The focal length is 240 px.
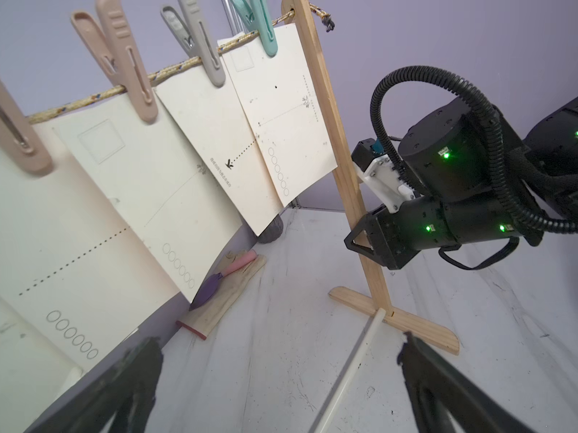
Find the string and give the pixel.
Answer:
(94, 98)

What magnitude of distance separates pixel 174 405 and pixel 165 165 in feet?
1.429

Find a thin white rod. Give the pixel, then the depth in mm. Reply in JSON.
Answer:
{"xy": [353, 366], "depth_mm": 396}

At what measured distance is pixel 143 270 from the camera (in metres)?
0.213

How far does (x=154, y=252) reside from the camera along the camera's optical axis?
19.1cm

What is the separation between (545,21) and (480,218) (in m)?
0.426

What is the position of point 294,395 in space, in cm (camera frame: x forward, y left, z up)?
(38.8, -0.9, -26.5)

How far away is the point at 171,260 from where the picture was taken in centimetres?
20.1

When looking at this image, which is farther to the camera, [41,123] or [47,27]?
[47,27]

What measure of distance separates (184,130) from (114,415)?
0.177 metres

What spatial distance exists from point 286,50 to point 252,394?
469mm

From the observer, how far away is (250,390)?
1.358 feet

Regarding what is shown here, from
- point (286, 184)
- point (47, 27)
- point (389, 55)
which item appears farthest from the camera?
point (389, 55)

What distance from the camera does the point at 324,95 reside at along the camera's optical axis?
0.895ft

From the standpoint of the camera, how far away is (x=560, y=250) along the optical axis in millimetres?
450

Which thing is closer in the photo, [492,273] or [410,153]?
[410,153]

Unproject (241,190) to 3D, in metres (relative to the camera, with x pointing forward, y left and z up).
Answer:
(0.232, 0.045, 0.024)

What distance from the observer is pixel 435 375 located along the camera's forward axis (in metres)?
0.077

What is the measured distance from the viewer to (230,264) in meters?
0.647
